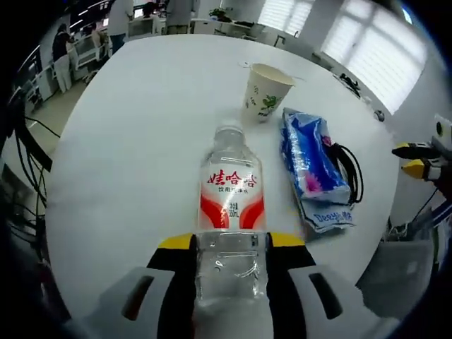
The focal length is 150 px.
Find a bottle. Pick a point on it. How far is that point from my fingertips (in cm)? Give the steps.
Where the fingertips would meet: pixel (227, 226), depth: about 12.4 cm
Bottle: pixel (231, 273), depth: about 7.5 cm
Ahead = object depth - fingertip depth = 7.5 - 12.4 = -4.9 cm
Right of the fingertips: about 0.3 cm
Down from the fingertips: about 1.4 cm
Straight-line distance = sqrt(ahead^2 + right^2 + down^2) = sqrt((-4.9)^2 + 0.3^2 + 1.4^2) = 5.1 cm
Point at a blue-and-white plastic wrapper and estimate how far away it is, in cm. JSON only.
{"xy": [320, 188], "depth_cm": 15.9}
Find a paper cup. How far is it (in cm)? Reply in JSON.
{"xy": [269, 85], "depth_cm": 17.3}
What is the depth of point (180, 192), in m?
0.151
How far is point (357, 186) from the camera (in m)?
0.205
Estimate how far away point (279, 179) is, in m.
0.187
